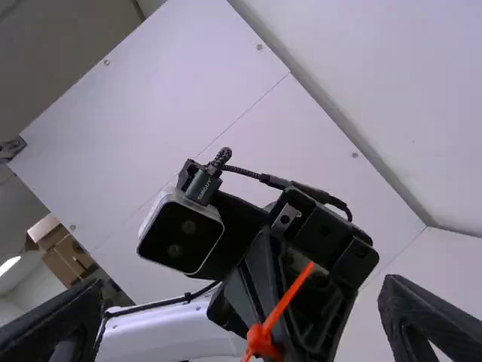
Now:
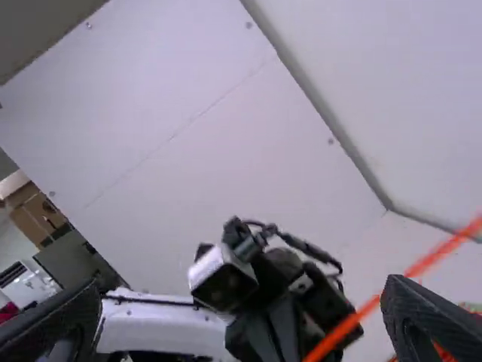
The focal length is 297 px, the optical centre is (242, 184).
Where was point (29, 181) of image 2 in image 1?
[59, 223]
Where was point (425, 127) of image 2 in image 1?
[460, 124]
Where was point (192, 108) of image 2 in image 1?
[207, 132]
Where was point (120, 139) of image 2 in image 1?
[138, 168]
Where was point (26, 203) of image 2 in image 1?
[57, 244]
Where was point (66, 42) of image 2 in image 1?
[85, 80]
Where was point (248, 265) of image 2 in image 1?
moved
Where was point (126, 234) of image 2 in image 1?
[146, 266]
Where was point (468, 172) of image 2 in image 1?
out of view
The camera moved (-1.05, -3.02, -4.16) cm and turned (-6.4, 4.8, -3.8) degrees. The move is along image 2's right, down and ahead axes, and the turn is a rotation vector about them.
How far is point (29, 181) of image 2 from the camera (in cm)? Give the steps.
In image 1: (59, 223)
Lens distortion: small
Corrected for the turn = (59, 223) rotated by (6.4, -4.8, 3.8) degrees = (23, 177)
Parallax in x = 23 - 29 = -6 px, too small to triangulate
Depth by eye ≈ 247.1 cm
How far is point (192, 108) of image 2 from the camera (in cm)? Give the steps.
In image 1: (207, 132)
Lens distortion: small
Corrected for the turn = (207, 132) rotated by (6.4, -4.8, 3.8) degrees = (185, 93)
Parallax in y = 93 - 108 = -15 px
Pixels from centre = 93 - 184 = -91 px
Depth = (focal length · move down - pixels from centre · move ahead) / parallax = (297 · (-3.02) - (-91) · (-4.16)) / (-15) = (-896.94 - 378.56) / (-15) = -1275.5 / (-15) = 85.0 cm
